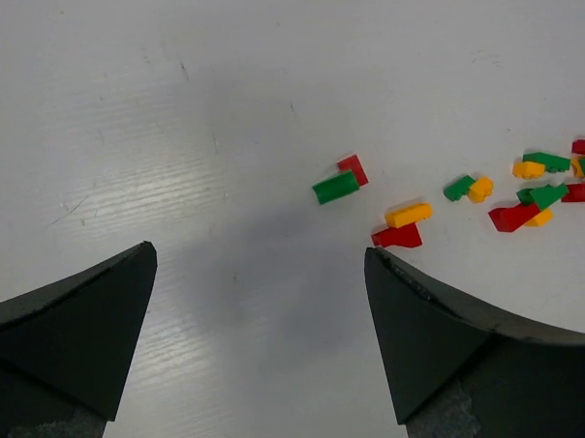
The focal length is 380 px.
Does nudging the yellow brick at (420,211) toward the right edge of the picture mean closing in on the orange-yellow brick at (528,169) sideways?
yes
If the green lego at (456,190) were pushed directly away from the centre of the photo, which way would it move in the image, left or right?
right
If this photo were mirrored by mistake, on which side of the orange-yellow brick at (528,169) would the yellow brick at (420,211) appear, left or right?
right
